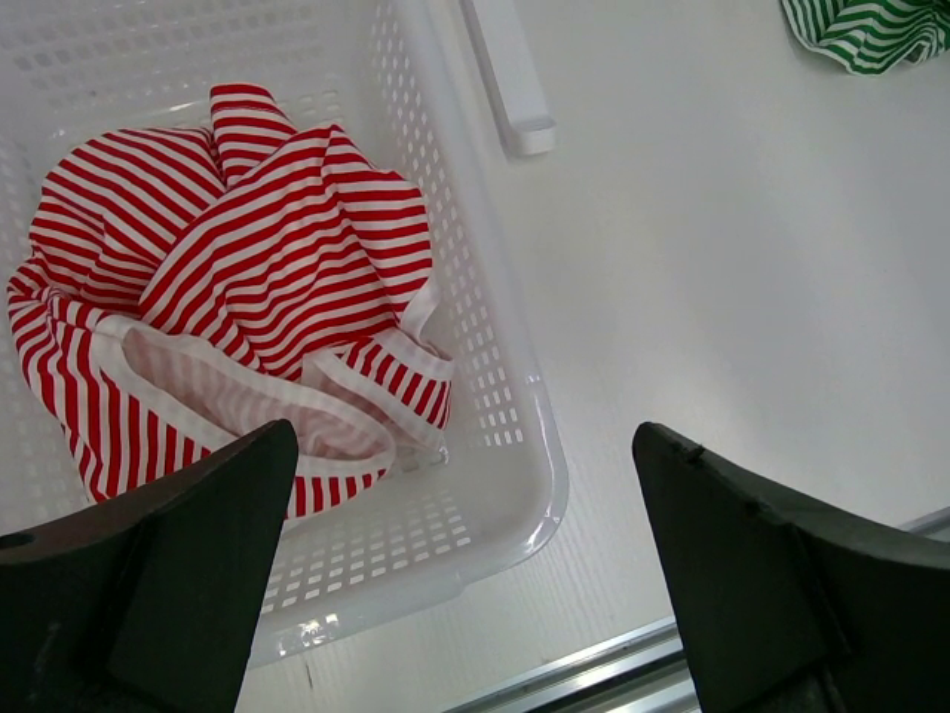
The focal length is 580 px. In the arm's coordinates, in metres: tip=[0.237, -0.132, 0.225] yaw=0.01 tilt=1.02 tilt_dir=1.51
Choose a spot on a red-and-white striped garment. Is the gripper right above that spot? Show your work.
Red-and-white striped garment: pixel (239, 284)
Going straight down, the gripper lands at: (430, 443)
Offset right in the image ≈ -0.099 m
Offset up in the image ≈ 0.076 m
Image right, in the arm's axes = (cos(yaw), sin(yaw)) = (cos(0.01), sin(0.01)) = (1.000, 0.010)
Image up, in the arm's axes = (-sin(yaw), cos(yaw)) = (-0.010, 1.000)
Move = offset right × image right + offset up × image up = -0.099 × (1.000, 0.010) + 0.076 × (-0.010, 1.000) = (-0.100, 0.075) m
New position = tip + move = (0.237, -0.132) + (-0.100, 0.075) = (0.137, -0.057) m
Length of the move = √((-0.100)² + 0.075²) = 0.125 m
Lined up (within 0.02 m)? 0.125 ≥ 0.02, so no
